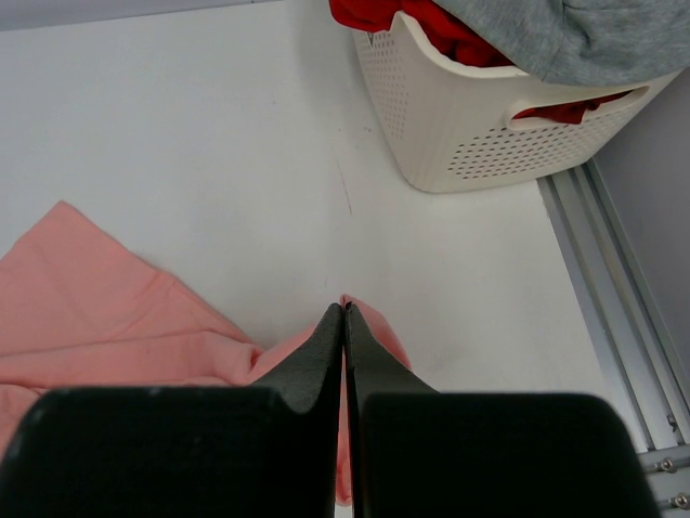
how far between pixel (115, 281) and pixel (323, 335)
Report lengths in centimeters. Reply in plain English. Roughly 39.5 cm.
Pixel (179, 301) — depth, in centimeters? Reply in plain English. The camera is 42.3 cm from pixel (179, 301).
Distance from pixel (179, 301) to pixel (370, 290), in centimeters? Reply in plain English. 19.2 cm
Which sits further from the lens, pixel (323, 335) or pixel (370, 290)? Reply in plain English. Pixel (370, 290), it's more distant.
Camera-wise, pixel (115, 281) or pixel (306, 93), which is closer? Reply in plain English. Pixel (115, 281) is nearer.
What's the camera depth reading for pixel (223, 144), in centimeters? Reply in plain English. Roughly 49.3 cm.
